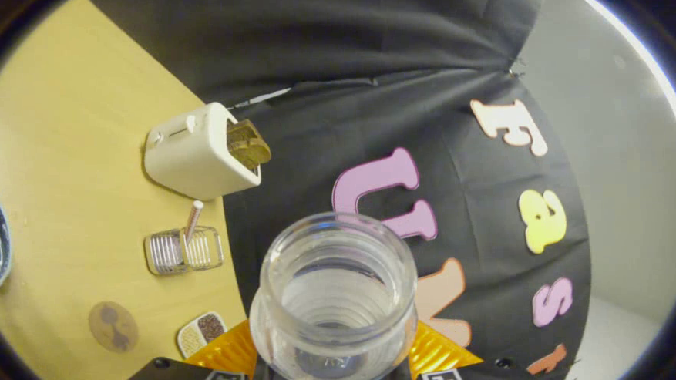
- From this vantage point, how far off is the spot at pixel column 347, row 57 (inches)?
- 33.8 inches.
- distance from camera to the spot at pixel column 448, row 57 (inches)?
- 35.1 inches.
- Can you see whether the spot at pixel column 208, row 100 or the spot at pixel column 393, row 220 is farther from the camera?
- The spot at pixel column 208, row 100.
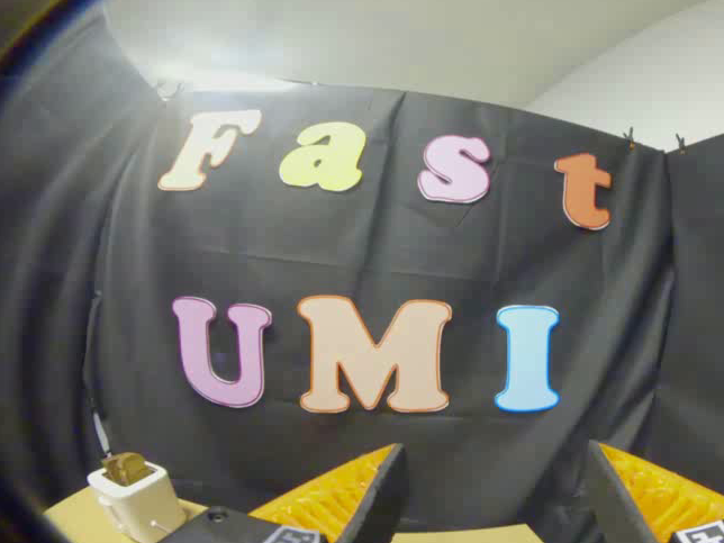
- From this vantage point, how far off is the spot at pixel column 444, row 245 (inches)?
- 33.3 inches.
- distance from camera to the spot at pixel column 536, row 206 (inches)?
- 32.6 inches.
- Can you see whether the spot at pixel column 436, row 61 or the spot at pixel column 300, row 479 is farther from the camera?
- The spot at pixel column 436, row 61.
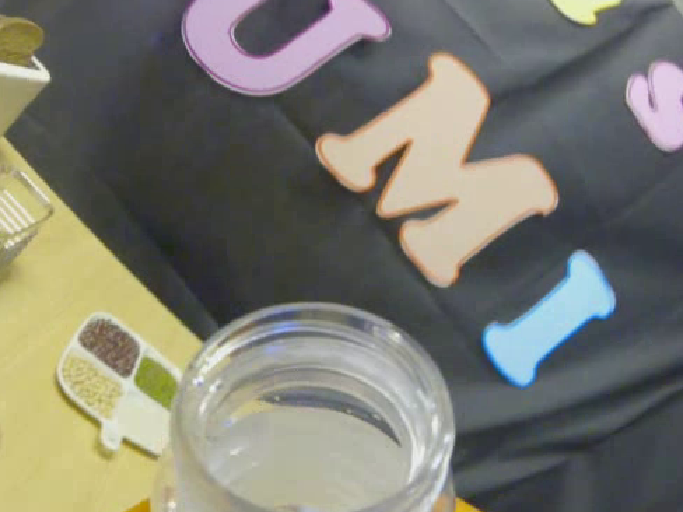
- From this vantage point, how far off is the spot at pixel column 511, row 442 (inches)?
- 31.8 inches.
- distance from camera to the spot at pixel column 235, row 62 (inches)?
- 27.3 inches.
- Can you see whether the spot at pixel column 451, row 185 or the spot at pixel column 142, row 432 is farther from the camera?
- The spot at pixel column 451, row 185.
